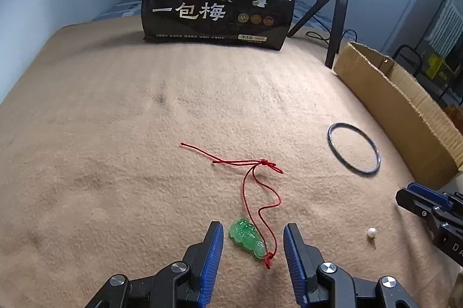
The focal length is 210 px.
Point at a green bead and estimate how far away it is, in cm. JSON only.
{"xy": [244, 233], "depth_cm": 13.3}
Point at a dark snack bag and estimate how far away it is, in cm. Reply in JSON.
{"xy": [221, 3], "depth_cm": 23.3}
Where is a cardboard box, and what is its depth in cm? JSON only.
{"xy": [373, 77], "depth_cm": 22.8}
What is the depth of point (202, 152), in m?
0.160
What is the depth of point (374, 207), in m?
0.171
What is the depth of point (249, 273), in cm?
12.1
